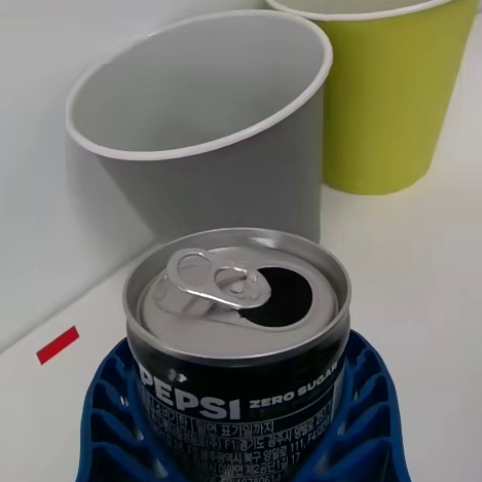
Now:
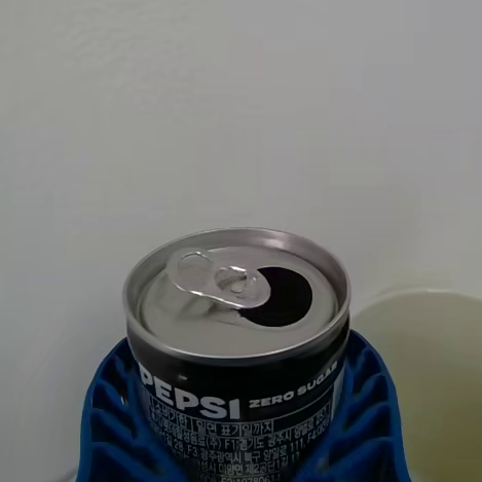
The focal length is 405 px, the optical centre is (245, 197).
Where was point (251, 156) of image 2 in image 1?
out of view
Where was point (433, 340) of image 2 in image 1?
out of view
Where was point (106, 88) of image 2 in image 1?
out of view
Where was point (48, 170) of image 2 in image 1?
out of view
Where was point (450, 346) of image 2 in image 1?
out of view
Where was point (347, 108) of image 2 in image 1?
out of view
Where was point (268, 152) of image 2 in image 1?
out of view
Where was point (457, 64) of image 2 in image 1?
out of view
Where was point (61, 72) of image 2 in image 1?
out of view
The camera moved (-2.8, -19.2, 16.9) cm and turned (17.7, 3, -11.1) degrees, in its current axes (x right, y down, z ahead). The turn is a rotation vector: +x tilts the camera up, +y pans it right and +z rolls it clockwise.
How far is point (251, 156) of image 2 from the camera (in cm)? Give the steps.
In image 1: out of view, so can't triangulate
Depth ≈ 21.7 cm
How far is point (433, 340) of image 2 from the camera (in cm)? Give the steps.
In image 1: out of view, so can't triangulate
Depth ≈ 35.4 cm
